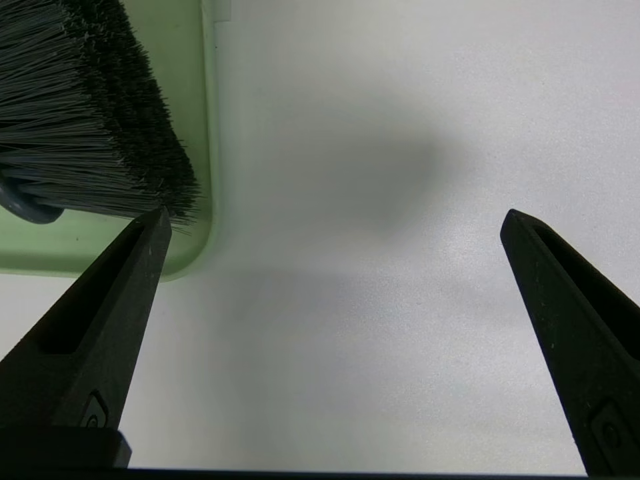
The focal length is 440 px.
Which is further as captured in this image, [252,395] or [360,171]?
[252,395]

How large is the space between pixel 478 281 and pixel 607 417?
4.43 inches

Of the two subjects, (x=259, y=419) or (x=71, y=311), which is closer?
(x=71, y=311)

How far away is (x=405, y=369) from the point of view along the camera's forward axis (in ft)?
0.67

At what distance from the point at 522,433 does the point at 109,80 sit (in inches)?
9.06

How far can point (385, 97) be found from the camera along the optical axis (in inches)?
7.09

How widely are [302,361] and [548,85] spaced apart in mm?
158

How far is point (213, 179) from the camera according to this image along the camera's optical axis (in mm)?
191

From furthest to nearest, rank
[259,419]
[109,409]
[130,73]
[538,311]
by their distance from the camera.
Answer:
[259,419] → [130,73] → [538,311] → [109,409]

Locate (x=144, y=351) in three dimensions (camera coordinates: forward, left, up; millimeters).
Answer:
(218, 90, -57)

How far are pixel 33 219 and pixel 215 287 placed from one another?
8.1 centimetres

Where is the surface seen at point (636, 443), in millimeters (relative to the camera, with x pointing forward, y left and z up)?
(74, -52, -34)

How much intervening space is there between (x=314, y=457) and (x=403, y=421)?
0.05 m

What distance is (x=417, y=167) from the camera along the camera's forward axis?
184 mm

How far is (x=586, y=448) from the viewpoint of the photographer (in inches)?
3.48

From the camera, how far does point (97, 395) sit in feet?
0.25

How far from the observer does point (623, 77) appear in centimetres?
17.0

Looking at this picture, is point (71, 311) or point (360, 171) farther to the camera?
point (360, 171)

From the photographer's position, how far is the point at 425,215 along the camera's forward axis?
188 millimetres

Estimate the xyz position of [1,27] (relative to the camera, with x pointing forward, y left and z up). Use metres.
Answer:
(0.140, 0.107, 0.071)

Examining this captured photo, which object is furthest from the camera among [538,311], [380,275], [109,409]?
[380,275]

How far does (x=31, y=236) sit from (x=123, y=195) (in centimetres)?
9.8

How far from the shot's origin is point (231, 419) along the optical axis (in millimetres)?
220
